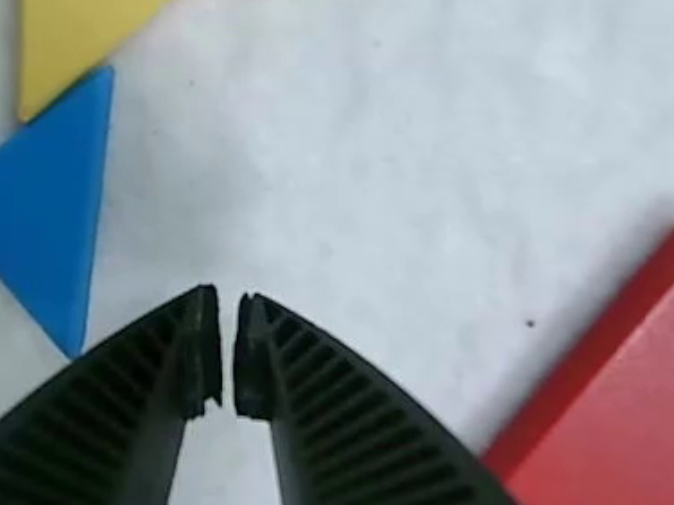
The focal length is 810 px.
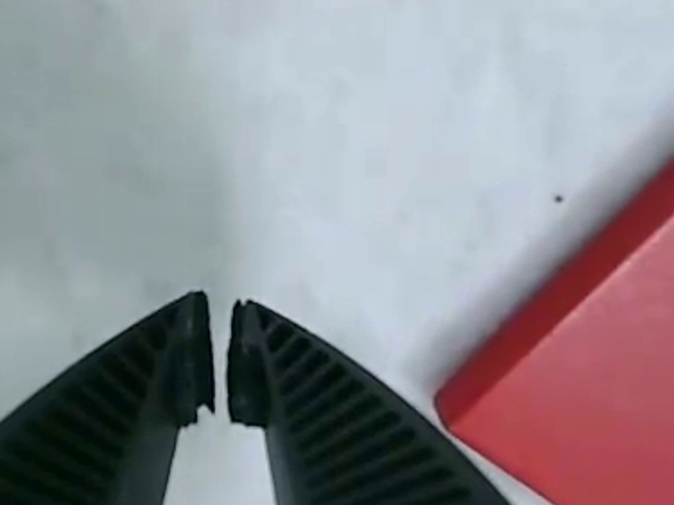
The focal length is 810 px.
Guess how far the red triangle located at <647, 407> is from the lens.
12.9 centimetres
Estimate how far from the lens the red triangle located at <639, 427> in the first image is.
13.6 centimetres
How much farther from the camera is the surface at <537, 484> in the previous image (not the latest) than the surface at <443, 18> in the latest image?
2.9 centimetres
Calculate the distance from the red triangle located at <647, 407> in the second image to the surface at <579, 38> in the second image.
5.7 centimetres
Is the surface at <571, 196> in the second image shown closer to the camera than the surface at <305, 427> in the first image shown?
Nope
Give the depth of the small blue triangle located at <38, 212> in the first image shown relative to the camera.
11.6 centimetres
